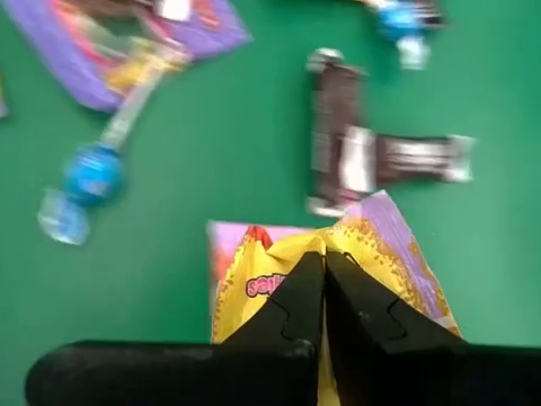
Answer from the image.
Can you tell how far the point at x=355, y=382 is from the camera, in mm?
71 millimeters
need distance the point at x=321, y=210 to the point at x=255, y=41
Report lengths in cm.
9.9 centimeters
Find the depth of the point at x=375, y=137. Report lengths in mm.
181 millimeters
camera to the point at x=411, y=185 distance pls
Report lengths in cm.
20.5 centimeters
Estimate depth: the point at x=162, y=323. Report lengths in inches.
6.2 inches
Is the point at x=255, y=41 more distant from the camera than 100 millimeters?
yes
